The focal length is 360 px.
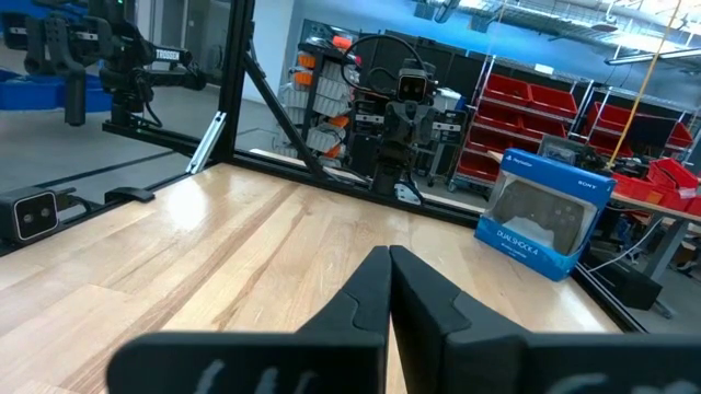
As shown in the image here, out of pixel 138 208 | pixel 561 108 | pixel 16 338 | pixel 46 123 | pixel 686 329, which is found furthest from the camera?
pixel 561 108

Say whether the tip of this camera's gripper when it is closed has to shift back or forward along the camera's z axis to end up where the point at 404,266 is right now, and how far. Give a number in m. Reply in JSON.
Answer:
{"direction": "back", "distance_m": 0.022}

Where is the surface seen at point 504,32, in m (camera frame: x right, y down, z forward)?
(2.125, -2.277, 4.788)

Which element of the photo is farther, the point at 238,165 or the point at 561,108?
the point at 561,108

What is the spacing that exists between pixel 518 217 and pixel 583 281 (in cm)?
14.8

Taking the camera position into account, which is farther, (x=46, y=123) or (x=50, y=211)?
(x=46, y=123)

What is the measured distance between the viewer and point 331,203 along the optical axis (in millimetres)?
694

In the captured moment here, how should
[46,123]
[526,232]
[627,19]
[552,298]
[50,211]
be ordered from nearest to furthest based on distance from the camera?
1. [50,211]
2. [552,298]
3. [526,232]
4. [46,123]
5. [627,19]

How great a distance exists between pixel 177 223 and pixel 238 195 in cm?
15.5

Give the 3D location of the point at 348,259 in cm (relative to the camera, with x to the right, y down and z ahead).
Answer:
(-0.1, 8.8, 49.7)

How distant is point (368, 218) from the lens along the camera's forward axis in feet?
2.18

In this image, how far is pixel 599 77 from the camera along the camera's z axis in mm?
4679

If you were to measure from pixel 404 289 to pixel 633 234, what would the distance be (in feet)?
14.32

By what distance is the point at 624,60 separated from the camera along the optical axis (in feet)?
15.00

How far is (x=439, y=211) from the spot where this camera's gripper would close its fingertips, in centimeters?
66.5

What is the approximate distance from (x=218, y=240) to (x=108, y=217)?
14.2 cm

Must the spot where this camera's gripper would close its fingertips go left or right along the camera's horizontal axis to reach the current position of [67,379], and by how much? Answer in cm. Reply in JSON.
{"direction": "left", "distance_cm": 20.6}

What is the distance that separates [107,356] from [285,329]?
0.14m

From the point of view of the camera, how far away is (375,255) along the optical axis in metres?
0.09

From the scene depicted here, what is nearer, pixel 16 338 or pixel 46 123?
pixel 16 338

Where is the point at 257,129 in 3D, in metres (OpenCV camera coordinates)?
(-1.183, -0.880, 4.526)

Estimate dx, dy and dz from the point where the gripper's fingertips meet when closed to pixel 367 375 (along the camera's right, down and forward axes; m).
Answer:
(-0.009, -0.001, -0.074)

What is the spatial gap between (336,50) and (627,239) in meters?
3.27

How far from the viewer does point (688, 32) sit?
168.57 inches

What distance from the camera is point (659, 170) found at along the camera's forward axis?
2.35m

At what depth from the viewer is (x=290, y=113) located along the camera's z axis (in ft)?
8.98

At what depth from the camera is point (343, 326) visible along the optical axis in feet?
0.19
